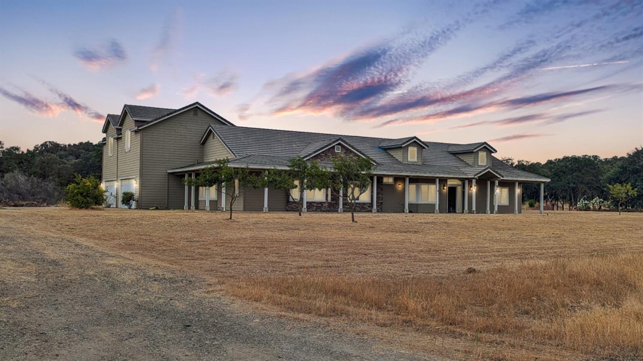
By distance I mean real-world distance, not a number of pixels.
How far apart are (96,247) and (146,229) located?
473 centimetres

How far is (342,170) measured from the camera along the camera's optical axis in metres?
26.0

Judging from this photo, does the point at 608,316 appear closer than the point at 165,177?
Yes

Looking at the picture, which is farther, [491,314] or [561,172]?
[561,172]

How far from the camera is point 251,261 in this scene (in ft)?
42.3

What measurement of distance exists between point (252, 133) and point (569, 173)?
48.5m

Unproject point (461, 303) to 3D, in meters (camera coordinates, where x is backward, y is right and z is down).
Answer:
(-8.81, 2.32, 2.03)

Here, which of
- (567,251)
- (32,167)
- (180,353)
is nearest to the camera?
(180,353)

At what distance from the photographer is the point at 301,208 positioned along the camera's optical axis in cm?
3061

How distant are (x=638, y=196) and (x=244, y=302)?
61.6 m

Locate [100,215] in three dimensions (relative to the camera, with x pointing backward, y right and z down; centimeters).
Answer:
(-2484, -1031, 161)

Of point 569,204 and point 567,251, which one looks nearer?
point 567,251

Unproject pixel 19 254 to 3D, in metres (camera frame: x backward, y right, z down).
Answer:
(-12.53, -7.10, 1.73)

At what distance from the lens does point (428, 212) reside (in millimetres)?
37844

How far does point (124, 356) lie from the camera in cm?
551

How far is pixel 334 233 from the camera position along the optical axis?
65.0 ft

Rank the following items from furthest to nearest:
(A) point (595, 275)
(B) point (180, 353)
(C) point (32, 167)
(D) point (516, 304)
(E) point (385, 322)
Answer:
(C) point (32, 167)
(A) point (595, 275)
(D) point (516, 304)
(E) point (385, 322)
(B) point (180, 353)

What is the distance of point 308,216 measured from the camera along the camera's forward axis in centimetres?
2734

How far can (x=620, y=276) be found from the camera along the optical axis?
37.5ft

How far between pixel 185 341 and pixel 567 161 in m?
71.7

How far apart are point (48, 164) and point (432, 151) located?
4229 cm

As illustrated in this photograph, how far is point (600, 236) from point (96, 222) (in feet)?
67.3

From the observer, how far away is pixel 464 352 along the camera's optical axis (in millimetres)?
6145
